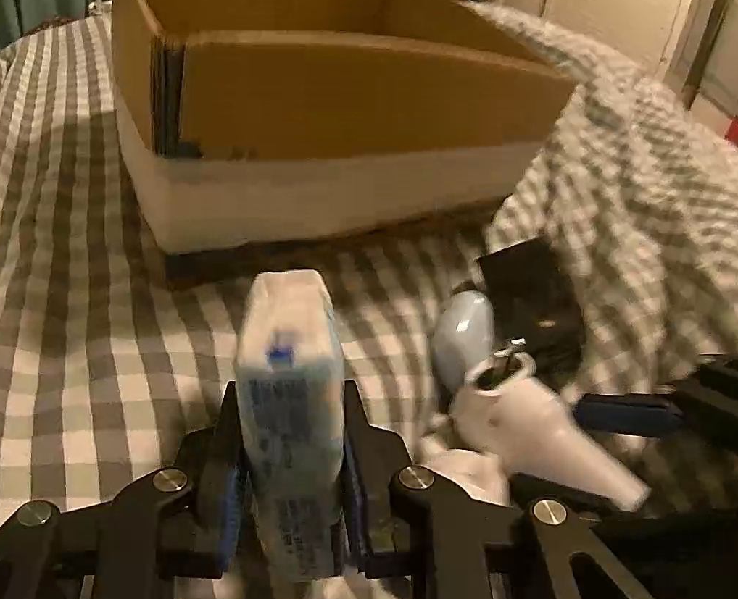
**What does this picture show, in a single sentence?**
It shows a gripper holding a small packet over checkered cloth, with an open box and some loose items nearby.

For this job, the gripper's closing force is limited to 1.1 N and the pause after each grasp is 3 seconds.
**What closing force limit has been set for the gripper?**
The gripper's closing force is limited to 1.1 N.

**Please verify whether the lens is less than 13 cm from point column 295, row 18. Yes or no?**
no

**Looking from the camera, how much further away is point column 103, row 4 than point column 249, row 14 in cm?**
87.3

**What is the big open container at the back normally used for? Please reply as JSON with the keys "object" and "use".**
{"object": "cardboard box", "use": "storing or carrying things"}

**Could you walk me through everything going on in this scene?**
A black gripper is holding a pale, printed packet upright above a bed-like surface covered in checkered fabric. An open cardboard box sits behind it, and a few white and black items lie in a small pile to the right. Part of another black gripper-like mechanism reaches in from the right edge.

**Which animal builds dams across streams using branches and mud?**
The beaver

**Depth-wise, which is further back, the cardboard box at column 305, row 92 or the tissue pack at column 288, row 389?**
cardboard box

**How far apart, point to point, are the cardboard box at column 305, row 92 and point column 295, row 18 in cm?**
20.3

